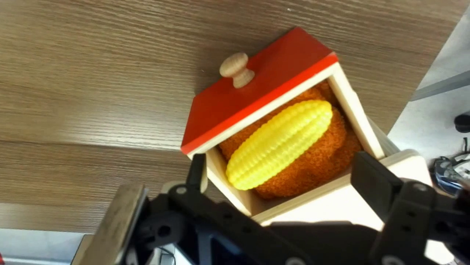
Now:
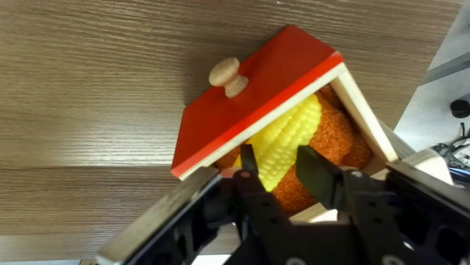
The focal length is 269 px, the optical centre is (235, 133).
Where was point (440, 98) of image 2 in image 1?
[445, 111]
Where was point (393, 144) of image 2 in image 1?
[381, 142]
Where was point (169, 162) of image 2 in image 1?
[178, 147]
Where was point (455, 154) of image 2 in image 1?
[456, 168]
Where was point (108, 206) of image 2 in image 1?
[118, 184]
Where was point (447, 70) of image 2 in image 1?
[453, 84]
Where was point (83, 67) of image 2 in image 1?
[109, 55]
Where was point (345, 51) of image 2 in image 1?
[347, 58]
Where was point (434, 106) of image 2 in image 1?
[439, 119]
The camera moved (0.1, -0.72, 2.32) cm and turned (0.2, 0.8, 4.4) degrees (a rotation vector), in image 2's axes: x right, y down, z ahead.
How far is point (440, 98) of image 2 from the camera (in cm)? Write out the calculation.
Match in image 1: (445, 111)
Lens distortion: small
Corrected for the turn = (445, 111) rotated by (-0.2, -0.8, -4.4) degrees = (437, 96)
Parallax in x = 437 - 440 = -3 px, too small to triangulate
Depth by eye ≈ 124.1 cm
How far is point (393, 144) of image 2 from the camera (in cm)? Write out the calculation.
Match in image 1: (381, 142)
Lens distortion: small
Corrected for the turn = (381, 142) rotated by (-0.2, -0.8, -4.4) degrees = (376, 132)
Parallax in x = 376 - 393 = -17 px
Pixels from centre = 376 - 235 = 141 px
Depth = (focal length * move right - pixels from centre * move ahead) / parallax = (269 * 0.1 - 141 * 2.32) / (-17) = (26.9 - 327.12) / (-17) = -300.22 / (-17) = 17.7 cm
